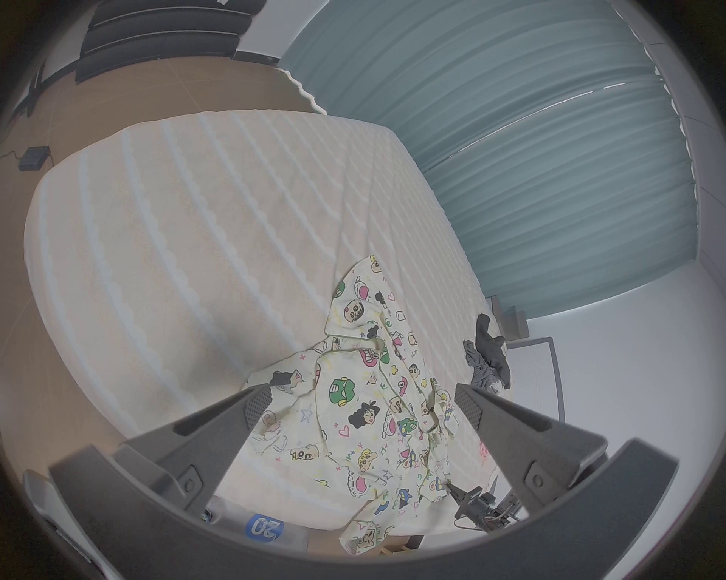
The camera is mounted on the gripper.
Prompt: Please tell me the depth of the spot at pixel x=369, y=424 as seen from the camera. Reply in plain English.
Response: The spot at pixel x=369, y=424 has a depth from the camera of 31.4 centimeters.

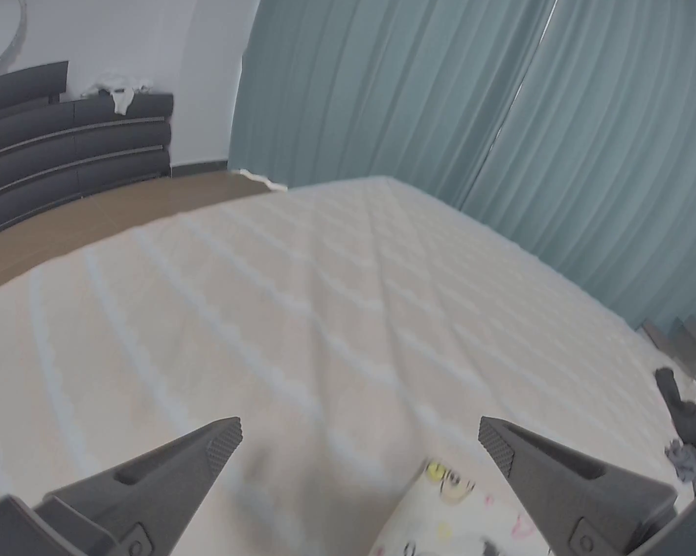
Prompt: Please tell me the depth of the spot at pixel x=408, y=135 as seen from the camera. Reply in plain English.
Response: The spot at pixel x=408, y=135 has a depth from the camera of 116.0 centimeters.

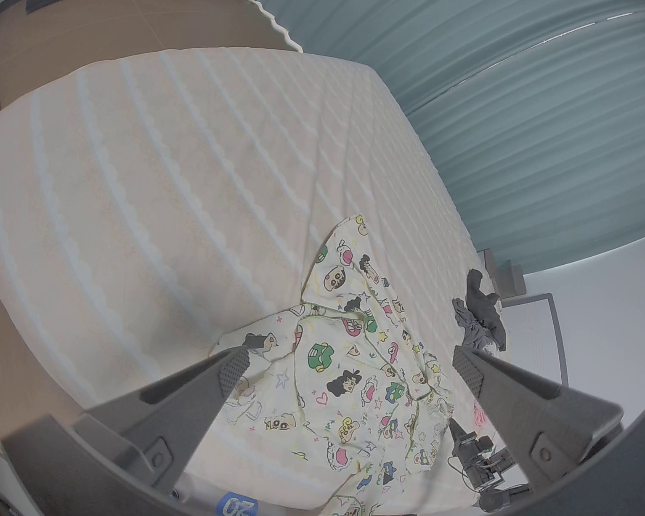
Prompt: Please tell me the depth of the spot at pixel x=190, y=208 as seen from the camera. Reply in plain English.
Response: The spot at pixel x=190, y=208 has a depth from the camera of 25.4 centimeters.

